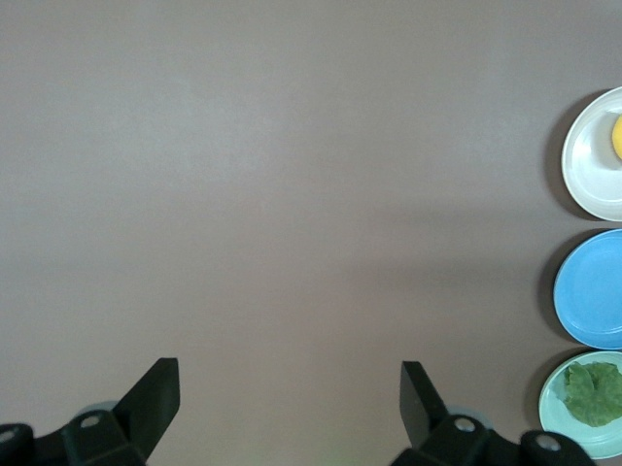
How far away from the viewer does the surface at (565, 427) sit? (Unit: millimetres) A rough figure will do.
~634 mm
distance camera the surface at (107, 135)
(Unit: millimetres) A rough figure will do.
~580 mm
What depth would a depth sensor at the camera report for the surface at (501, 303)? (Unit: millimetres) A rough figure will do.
~613 mm
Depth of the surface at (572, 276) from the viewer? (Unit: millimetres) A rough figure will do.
~589 mm
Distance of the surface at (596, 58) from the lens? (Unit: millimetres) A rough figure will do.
~547 mm
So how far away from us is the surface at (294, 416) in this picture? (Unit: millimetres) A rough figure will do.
~657 mm
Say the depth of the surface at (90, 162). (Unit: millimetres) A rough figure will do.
~588 mm
